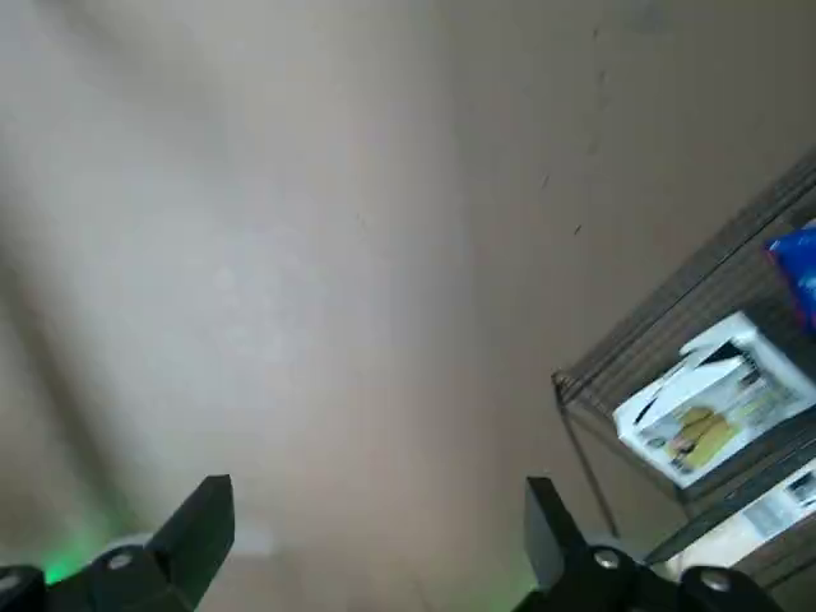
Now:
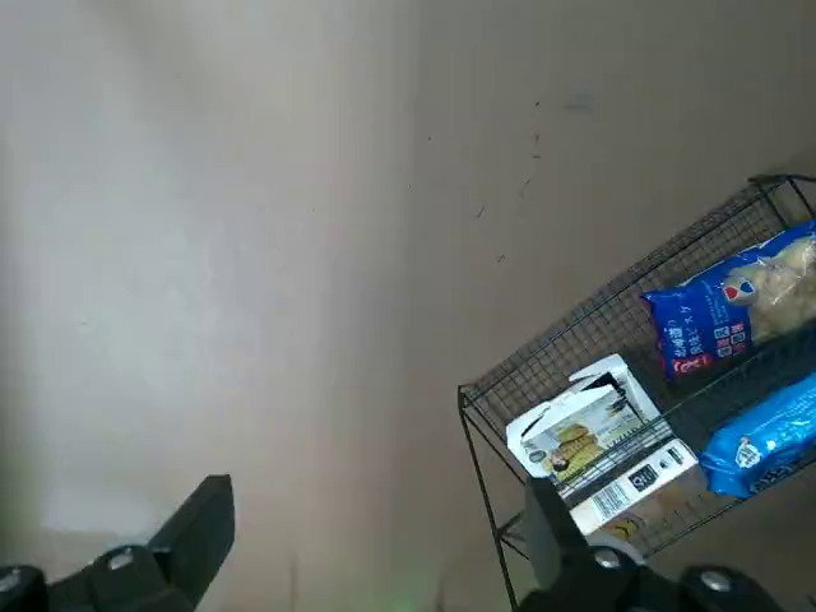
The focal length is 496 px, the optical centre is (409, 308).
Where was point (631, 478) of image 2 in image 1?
[791, 489]
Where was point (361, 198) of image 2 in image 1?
[408, 193]
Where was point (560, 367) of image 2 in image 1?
[669, 338]
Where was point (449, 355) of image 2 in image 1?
[537, 344]
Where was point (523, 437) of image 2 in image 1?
[636, 426]
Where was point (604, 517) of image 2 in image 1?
[760, 536]
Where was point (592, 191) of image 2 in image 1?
[682, 128]
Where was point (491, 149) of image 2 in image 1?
[548, 105]
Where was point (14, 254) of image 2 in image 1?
[86, 316]
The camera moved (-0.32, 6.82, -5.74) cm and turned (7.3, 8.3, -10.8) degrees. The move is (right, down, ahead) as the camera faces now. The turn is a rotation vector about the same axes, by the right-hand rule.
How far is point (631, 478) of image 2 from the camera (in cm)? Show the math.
Same point in image 1: (791, 489)
Lens distortion: small
Corrected for the turn = (791, 489) rotated by (-7.3, -8.3, 10.8) degrees = (663, 605)
Shift in y = 605 - 478 = 127 px
Pixels from centre = 605 - 308 = 297 px
Depth = (focal length · move down - pixels from centre · move ahead) / shift = (496 · 6.82 - 297 · (-5.74)) / 127 = (3382.72 - (-1704.78)) / 127 = 5087.5 / 127 = 40.1 cm
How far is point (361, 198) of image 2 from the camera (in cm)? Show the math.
Same point in image 1: (408, 193)
Lens distortion: small
Corrected for the turn = (408, 193) rotated by (-7.3, -8.3, 10.8) degrees = (352, 252)
Shift in y = 252 - 198 = 54 px
Pixels from centre = 252 - 308 = -56 px
Depth = (focal length · move down - pixels from centre · move ahead) / shift = (496 · 6.82 - (-56) · (-5.74)) / 54 = (3382.72 - 321.44) / 54 = 3061.28 / 54 = 56.7 cm
